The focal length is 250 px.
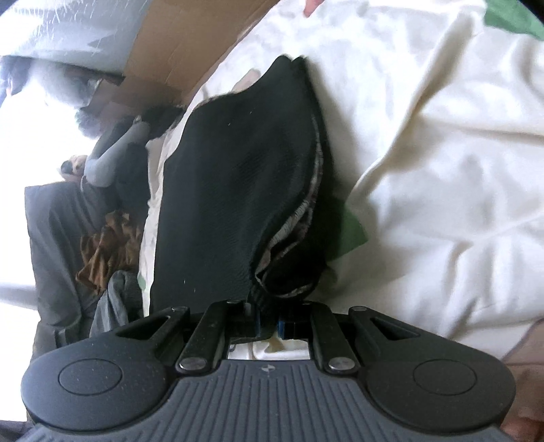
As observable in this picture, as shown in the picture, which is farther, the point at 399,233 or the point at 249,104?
the point at 249,104

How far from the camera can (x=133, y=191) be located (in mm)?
591

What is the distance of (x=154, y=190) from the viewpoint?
1.832 ft

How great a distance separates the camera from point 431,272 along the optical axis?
11.0 cm

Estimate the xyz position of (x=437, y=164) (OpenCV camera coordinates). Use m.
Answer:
(0.090, -0.038, 0.113)

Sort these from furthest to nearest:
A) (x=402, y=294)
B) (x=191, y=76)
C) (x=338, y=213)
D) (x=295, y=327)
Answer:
(x=191, y=76) → (x=338, y=213) → (x=402, y=294) → (x=295, y=327)

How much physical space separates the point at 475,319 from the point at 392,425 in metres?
0.088

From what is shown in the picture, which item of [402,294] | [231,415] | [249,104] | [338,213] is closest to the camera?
[231,415]

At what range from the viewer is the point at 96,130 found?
26.87 inches

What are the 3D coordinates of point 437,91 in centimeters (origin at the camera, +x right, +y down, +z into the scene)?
(9.8, -8.5, 11.0)

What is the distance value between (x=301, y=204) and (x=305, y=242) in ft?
0.070

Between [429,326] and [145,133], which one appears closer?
[429,326]

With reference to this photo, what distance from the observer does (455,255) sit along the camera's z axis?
101mm

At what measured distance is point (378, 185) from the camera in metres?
0.141

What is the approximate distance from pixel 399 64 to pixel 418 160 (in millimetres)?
77

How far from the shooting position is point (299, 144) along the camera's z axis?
6.40 inches

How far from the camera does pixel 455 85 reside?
9.9 cm

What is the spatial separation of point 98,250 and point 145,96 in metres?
0.486

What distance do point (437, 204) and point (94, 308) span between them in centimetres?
91.4

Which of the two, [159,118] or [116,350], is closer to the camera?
[116,350]

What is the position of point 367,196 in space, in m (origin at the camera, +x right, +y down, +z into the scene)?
(0.058, -0.023, 0.147)

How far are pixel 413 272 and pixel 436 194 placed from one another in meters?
0.043

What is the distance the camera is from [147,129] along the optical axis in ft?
2.102
